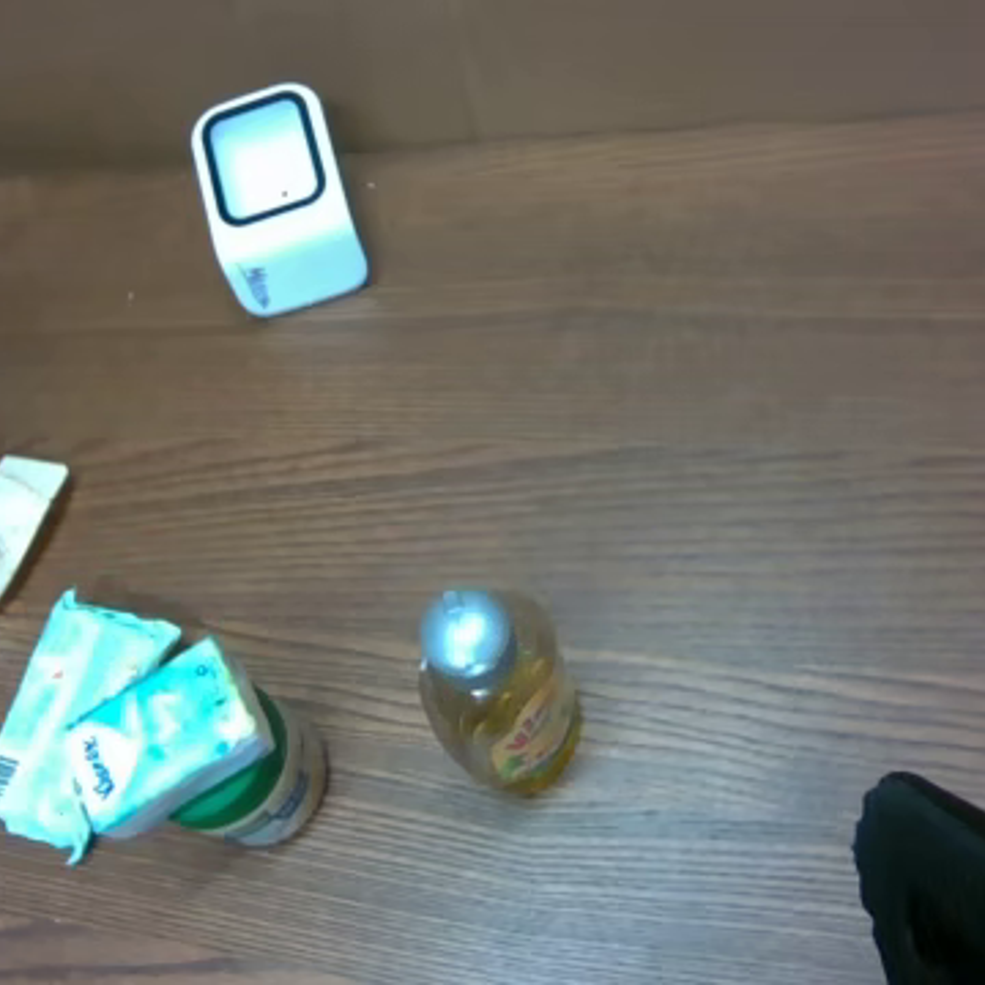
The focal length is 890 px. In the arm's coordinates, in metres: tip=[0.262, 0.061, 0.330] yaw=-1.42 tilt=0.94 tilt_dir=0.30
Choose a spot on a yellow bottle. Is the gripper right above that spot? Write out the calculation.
Yellow bottle: at (493, 685)
Where the gripper would land: (591, 928)
Error right in the image ≈ -0.021 m
Error up in the image ≈ 0.071 m
Image right, in the arm's axes = (cos(yaw), sin(yaw)) = (cos(-1.42), sin(-1.42)) = (0.150, -0.989)
Image up, in the arm's axes = (-sin(yaw), cos(yaw)) = (0.989, 0.150)
Move = error right × image right + error up × image up = -0.021 × (0.150, -0.989) + 0.071 × (0.989, 0.150) = (0.067, 0.031) m
Target = tip + move = (0.262, 0.061) + (0.067, 0.031) = (0.329, 0.092) m
Distance to move = √(0.067² + 0.031²) = 0.074 m
Lined up (within 0.02 m)? 0.074 ≥ 0.02, so no
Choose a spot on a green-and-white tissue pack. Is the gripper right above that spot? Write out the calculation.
Green-and-white tissue pack: at (173, 737)
Where the gripper would land: (591, 928)
Error right in the image ≈ -0.155 m
Error up in the image ≈ 0.065 m
Image right, in the arm's axes = (cos(yaw), sin(yaw)) = (cos(-1.42), sin(-1.42)) = (0.150, -0.989)
Image up, in the arm's axes = (-sin(yaw), cos(yaw)) = (0.989, 0.150)
Move = error right × image right + error up × image up = -0.155 × (0.150, -0.989) + 0.065 × (0.989, 0.150) = (0.041, 0.163) m
Target = tip + move = (0.262, 0.061) + (0.041, 0.163) = (0.303, 0.224) m
Distance to move = √(0.041² + 0.163²) = 0.168 m
Lined up (within 0.02 m)? 0.168 ≥ 0.02, so no
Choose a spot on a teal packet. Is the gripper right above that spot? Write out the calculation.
Teal packet: at (99, 647)
Where the gripper would land: (591, 928)
Error right in the image ≈ -0.250 m
Error up in the image ≈ 0.135 m
Image right, in the arm's axes = (cos(yaw), sin(yaw)) = (cos(-1.42), sin(-1.42)) = (0.150, -0.989)
Image up, in the arm's axes = (-sin(yaw), cos(yaw)) = (0.989, 0.150)
Move = error right × image right + error up × image up = -0.250 × (0.150, -0.989) + 0.135 × (0.989, 0.150) = (0.096, 0.268) m
Target = tip + move = (0.262, 0.061) + (0.096, 0.268) = (0.358, 0.329) m
Distance to move = √(0.096² + 0.268²) = 0.285 m
Lined up (within 0.02 m)? 0.285 ≥ 0.02, so no
